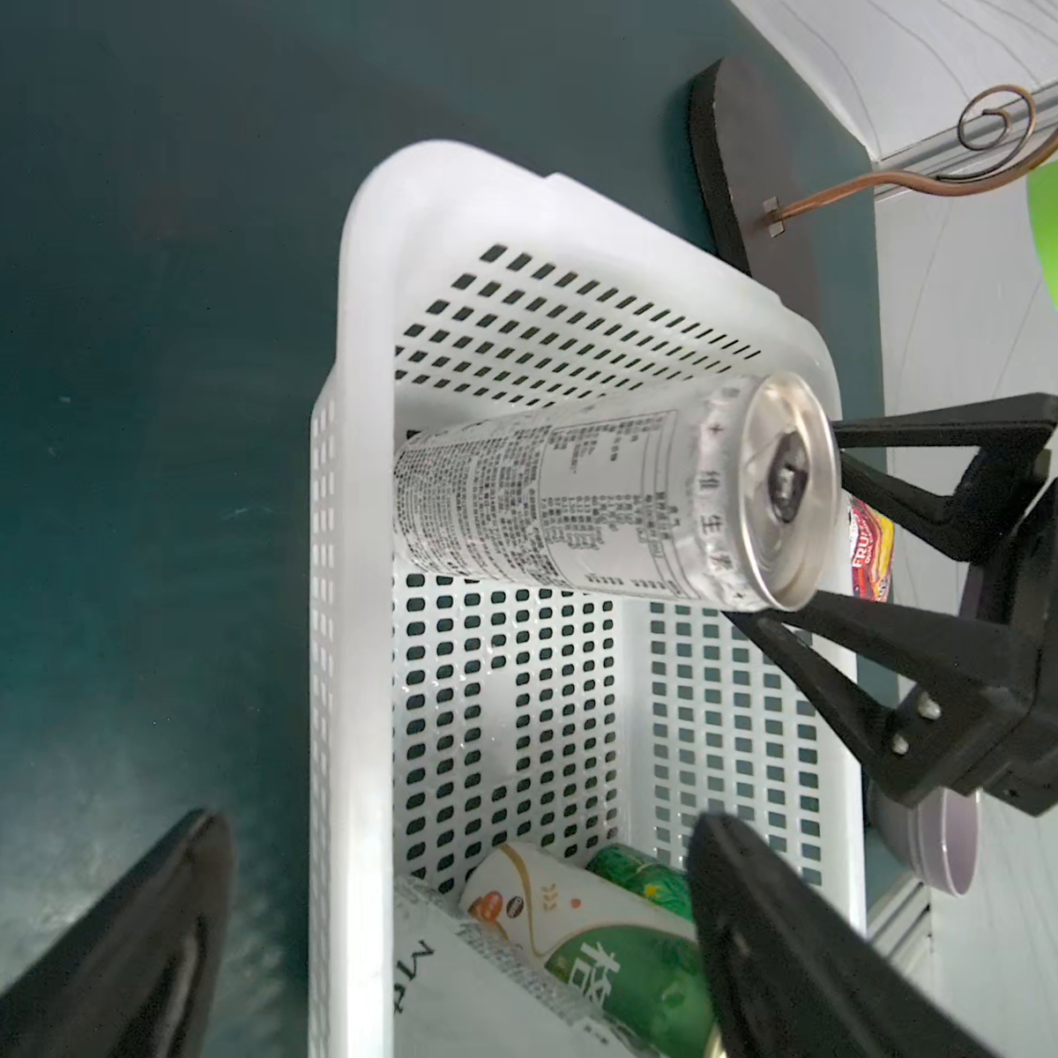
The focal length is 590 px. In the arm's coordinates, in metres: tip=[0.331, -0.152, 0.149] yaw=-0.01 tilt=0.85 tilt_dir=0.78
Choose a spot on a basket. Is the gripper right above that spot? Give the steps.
Basket: at (551, 718)
Spot straight below the gripper: (375, 800)
Offset right in the picture ~ 0.157 m
Offset up in the picture ~ -0.024 m, ignoring height (the point only appears above the landing spot because of the viewpoint)
Picture right, in the arm's axes = (cos(yaw), sin(yaw)) = (cos(-0.01), sin(-0.01)) = (1.000, -0.010)
Picture up, in the arm's axes = (-sin(yaw), cos(yaw)) = (0.010, 1.000)
Move = offset right * picture right + offset up * picture up = 0.157 * (1.000, -0.010) + (-0.024) * (0.010, 1.000) = (0.157, -0.026) m
Goal = tip + move = (0.331, -0.152) + (0.157, -0.026) = (0.488, -0.178) m
Length of the move = sqrt(0.157**2 + (-0.026)**2) = 0.159 m
Lined up (within 0.02 m)? 0.159 >= 0.02, so no
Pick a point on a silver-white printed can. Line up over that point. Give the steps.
Silver-white printed can: at (668, 490)
Spot straight below the gripper: (375, 800)
Offset right in the picture ~ 0.059 m
Offset up in the picture ~ 0.059 m
Picture right, in the arm's axes = (cos(yaw), sin(yaw)) = (cos(-0.01), sin(-0.01)) = (1.000, -0.010)
Picture up, in the arm's axes = (-sin(yaw), cos(yaw)) = (0.010, 1.000)
Move = offset right * picture right + offset up * picture up = 0.059 * (1.000, -0.010) + 0.059 * (0.010, 1.000) = (0.060, 0.058) m
Goal = tip + move = (0.331, -0.152) + (0.060, 0.058) = (0.391, -0.094) m
Length of the move = sqrt(0.060**2 + 0.058**2) = 0.083 m
Already lined up (within 0.02 m)? 0.083 >= 0.02, so no
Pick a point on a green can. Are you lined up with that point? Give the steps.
Green can: at (622, 865)
Spot straight below the gripper: (375, 800)
Offset right in the picture ~ 0.181 m
Offset up in the picture ~ -0.088 m
Picture right, in the arm's axes = (cos(yaw), sin(yaw)) = (cos(-0.01), sin(-0.01)) = (1.000, -0.010)
Picture up, in the arm's axes = (-sin(yaw), cos(yaw)) = (0.010, 1.000)
Move = offset right * picture right + offset up * picture up = 0.181 * (1.000, -0.010) + (-0.088) * (0.010, 1.000) = (0.180, -0.090) m
Goal = tip + move = (0.331, -0.152) + (0.180, -0.090) = (0.511, -0.242) m
Length of the move = sqrt(0.180**2 + (-0.090)**2) = 0.201 m
Lined up (within 0.02 m)? 0.201 >= 0.02, so no
